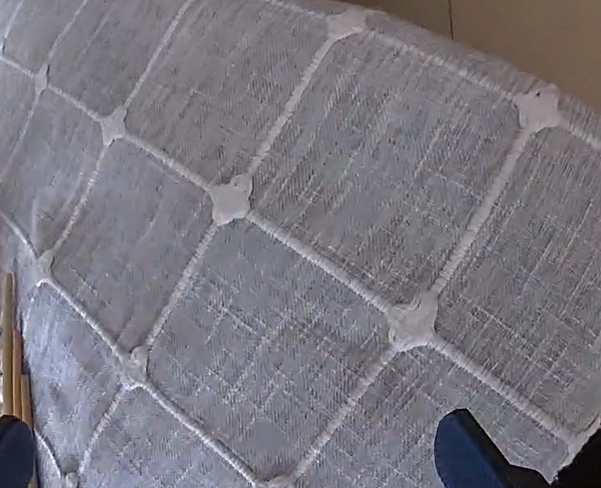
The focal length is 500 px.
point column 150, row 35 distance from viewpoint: 0.195 meters
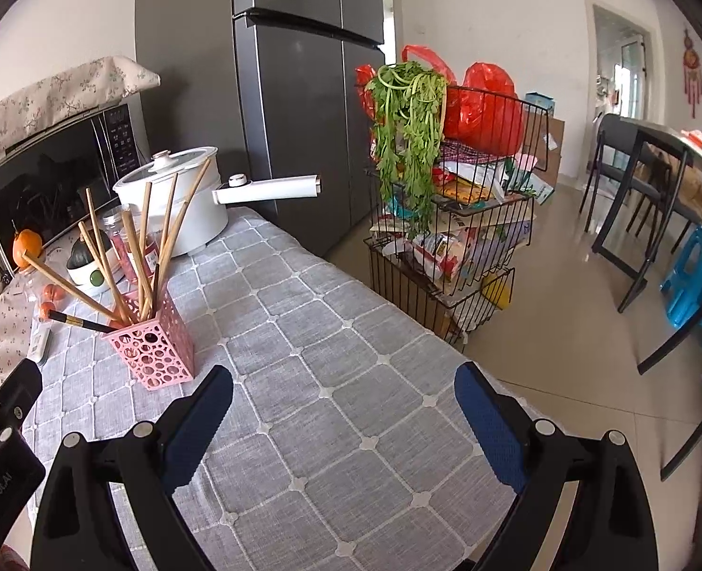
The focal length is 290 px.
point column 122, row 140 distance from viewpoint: 0.498 meters
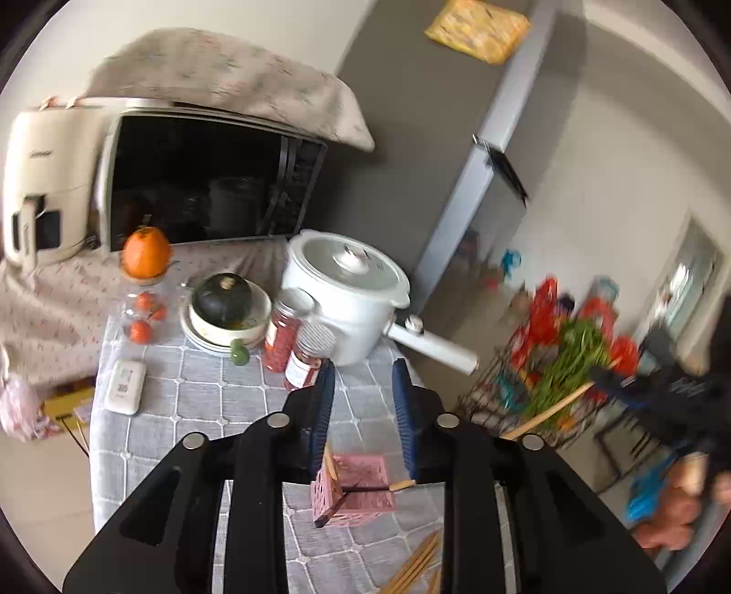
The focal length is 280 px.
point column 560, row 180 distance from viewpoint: 2.067 meters
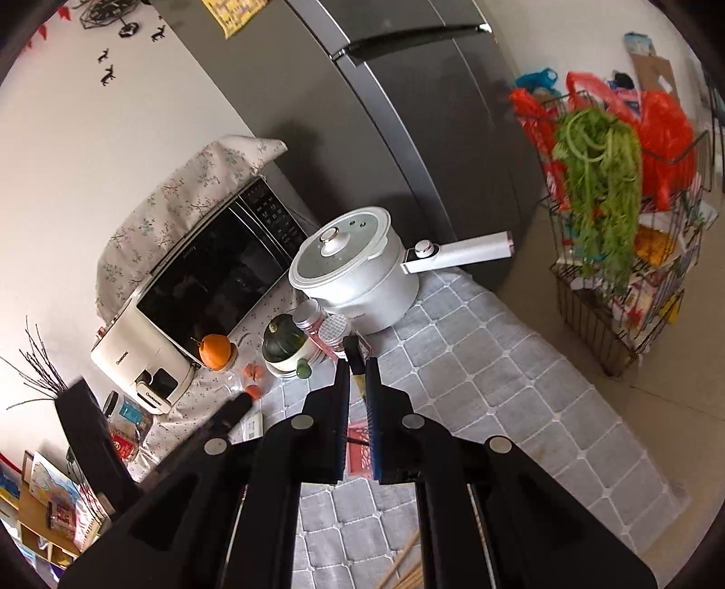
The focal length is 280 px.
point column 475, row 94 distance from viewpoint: 0.588 meters
